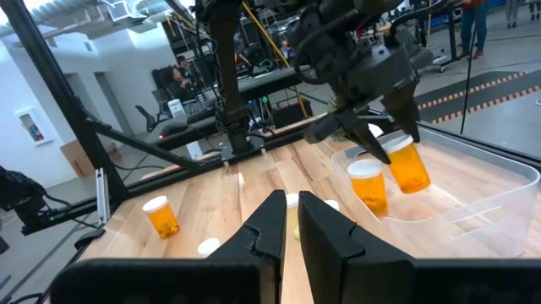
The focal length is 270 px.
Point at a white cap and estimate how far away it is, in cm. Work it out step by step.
Position in the image: (365, 169)
Opposite edges: (347, 169), (381, 169)
Size in pixels = 381 − 347 = 34 px
Actual size ≈ 4.3 cm
Distance from the camera = focal length × actual size / size in pixels = 270 × 4.3 / 34 = 34.1 cm
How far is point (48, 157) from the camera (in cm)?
427.1
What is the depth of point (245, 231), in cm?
7.0
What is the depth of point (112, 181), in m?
0.73
